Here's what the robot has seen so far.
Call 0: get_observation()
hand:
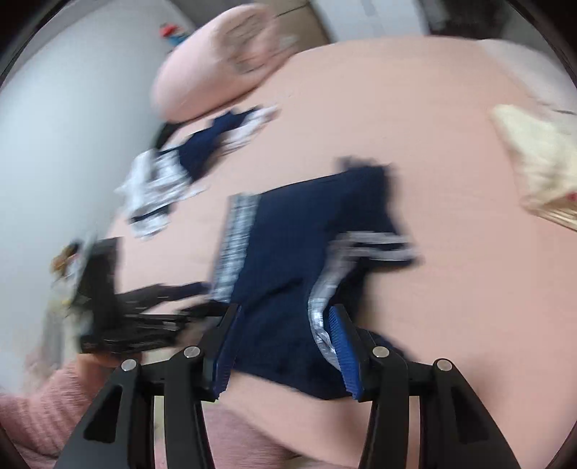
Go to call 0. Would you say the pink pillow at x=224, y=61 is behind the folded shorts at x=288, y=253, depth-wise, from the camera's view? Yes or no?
Yes

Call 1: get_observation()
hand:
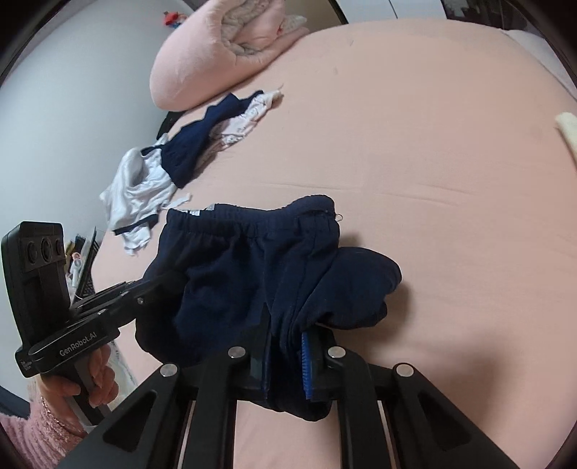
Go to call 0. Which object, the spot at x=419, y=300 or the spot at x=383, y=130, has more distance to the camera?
The spot at x=383, y=130

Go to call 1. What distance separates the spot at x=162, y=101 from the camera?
71.7 centimeters

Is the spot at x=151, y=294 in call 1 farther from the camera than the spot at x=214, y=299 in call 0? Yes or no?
No

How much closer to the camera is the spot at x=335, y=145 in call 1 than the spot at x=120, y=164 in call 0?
134.9 centimeters

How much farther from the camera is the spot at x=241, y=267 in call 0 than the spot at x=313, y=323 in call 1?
23.8 centimeters

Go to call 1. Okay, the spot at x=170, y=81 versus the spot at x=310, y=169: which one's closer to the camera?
The spot at x=310, y=169

